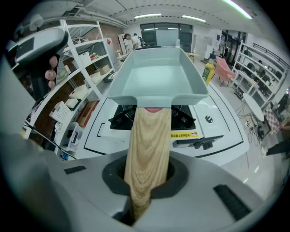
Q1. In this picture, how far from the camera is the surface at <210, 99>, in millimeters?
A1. approximately 282 mm

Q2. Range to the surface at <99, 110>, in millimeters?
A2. approximately 342 mm

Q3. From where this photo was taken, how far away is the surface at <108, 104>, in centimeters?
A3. approximately 35.7 cm

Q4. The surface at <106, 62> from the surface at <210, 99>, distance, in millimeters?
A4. approximately 2451 mm

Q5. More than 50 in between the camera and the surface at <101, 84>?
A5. yes

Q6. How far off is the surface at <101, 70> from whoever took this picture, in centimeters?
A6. approximately 130.3 cm

